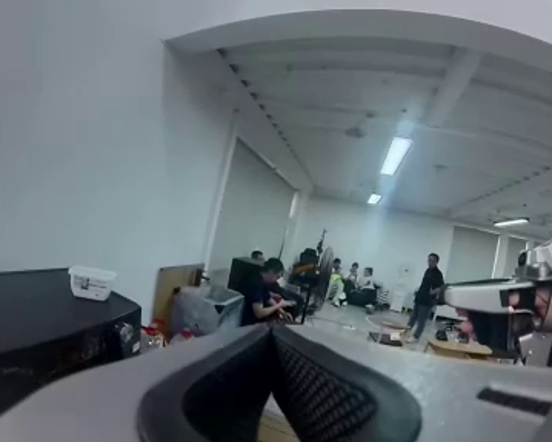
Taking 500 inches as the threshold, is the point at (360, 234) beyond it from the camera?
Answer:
no
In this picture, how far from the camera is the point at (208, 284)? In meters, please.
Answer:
2.462
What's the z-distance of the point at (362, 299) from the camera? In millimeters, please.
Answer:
5534
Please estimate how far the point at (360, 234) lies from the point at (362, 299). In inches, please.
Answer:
64.5
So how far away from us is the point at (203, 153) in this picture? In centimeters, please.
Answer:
212.3
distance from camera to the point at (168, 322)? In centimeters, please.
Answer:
198.5
